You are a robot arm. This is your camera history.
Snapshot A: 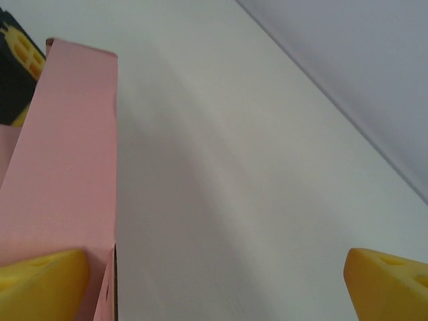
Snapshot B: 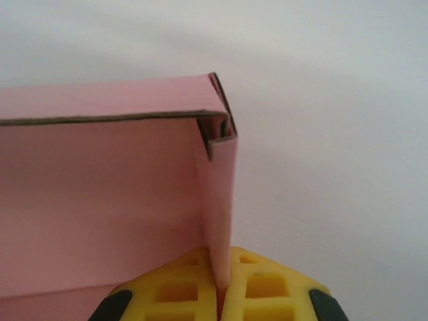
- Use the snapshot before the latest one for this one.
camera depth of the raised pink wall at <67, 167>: 0.11 meters
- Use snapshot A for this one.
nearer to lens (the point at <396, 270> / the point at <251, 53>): the point at <396, 270>
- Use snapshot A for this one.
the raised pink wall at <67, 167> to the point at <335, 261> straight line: 0.32 meters
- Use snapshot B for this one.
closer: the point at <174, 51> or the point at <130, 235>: the point at <130, 235>
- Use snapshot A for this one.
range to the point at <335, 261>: 0.32 meters
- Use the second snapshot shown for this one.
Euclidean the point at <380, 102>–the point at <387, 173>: 0.06 meters
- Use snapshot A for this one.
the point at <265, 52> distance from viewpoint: 0.53 meters
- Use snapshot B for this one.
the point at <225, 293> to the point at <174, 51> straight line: 0.17 meters
